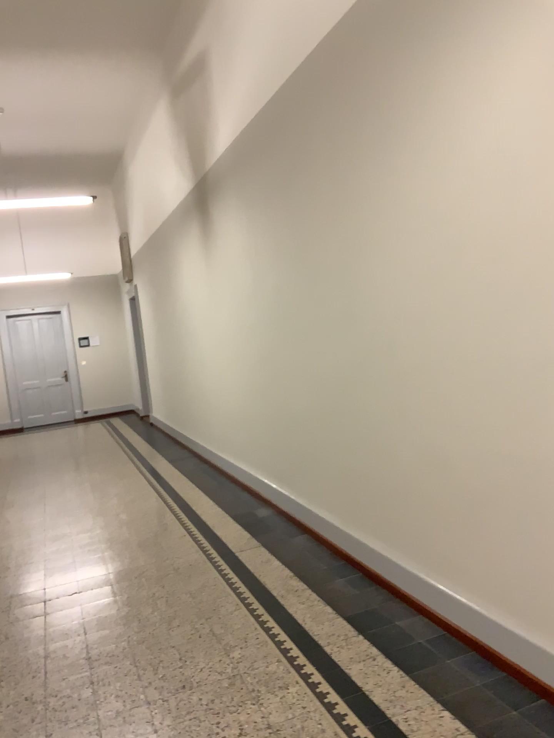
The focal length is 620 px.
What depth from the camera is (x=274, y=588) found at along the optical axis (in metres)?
3.48

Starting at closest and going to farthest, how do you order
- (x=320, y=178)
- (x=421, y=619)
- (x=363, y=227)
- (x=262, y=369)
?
(x=421, y=619)
(x=363, y=227)
(x=320, y=178)
(x=262, y=369)

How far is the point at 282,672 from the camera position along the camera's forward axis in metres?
2.63

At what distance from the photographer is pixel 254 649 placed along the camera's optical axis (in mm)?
2855

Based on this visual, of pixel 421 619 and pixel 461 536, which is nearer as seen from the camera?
pixel 461 536

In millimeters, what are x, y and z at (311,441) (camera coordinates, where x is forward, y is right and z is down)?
(4203, 245, 547)

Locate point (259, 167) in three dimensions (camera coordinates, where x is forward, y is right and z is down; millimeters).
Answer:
(4496, -117, -1414)

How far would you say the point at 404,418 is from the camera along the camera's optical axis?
303cm

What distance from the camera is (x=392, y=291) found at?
300cm

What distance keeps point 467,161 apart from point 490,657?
202cm

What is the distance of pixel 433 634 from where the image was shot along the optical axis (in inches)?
110

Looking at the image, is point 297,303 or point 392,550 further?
point 297,303

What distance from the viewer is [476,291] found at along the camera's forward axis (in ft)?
7.97

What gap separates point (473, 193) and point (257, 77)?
2.53 metres

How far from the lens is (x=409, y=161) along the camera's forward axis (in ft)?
8.99

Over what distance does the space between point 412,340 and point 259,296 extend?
2.15 metres

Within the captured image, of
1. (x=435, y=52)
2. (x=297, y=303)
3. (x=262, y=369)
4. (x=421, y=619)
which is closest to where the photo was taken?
(x=435, y=52)

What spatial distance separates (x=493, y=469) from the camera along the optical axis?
2.45 metres

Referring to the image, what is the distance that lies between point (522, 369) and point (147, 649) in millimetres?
2158

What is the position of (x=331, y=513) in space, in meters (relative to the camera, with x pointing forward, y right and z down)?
(4.00, 0.36, 0.99)

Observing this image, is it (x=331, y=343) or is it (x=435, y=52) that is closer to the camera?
(x=435, y=52)

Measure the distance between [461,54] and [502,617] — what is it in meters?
2.21

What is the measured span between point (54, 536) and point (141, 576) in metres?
1.31
